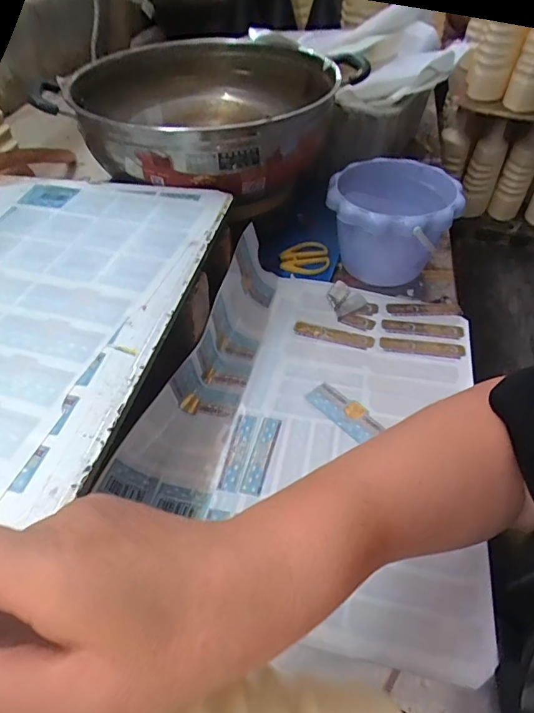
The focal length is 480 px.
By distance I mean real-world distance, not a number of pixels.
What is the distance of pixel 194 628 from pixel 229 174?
447 mm

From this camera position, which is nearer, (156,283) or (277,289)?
(156,283)

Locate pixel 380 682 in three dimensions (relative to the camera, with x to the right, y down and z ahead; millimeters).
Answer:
(78, 224, 333)

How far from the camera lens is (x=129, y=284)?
1.382 ft

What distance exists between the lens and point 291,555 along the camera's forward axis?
7.73 inches

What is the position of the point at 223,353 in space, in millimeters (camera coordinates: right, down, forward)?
(-47, -3, 530)

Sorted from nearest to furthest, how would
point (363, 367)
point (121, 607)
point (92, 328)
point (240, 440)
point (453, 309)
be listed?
point (121, 607) → point (92, 328) → point (240, 440) → point (363, 367) → point (453, 309)

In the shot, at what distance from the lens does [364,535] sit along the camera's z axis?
216 millimetres

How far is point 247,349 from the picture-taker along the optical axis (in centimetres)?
54.3

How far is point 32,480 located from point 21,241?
0.272 m

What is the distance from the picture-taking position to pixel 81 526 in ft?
0.548

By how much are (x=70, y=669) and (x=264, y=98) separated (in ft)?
2.274

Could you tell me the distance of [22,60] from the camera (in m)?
0.986

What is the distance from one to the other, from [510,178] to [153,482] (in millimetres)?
1252

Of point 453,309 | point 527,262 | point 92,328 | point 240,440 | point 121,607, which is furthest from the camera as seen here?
point 527,262

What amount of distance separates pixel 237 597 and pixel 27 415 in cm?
22.2

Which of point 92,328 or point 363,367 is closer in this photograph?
point 92,328

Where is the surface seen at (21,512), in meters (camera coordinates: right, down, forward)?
(-0.142, 0.091, 0.281)

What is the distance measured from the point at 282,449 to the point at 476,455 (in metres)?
0.211

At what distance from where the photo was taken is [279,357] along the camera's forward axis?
0.537m

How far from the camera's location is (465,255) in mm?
1163

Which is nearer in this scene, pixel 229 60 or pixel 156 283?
pixel 156 283

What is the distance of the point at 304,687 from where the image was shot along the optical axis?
22.7 centimetres
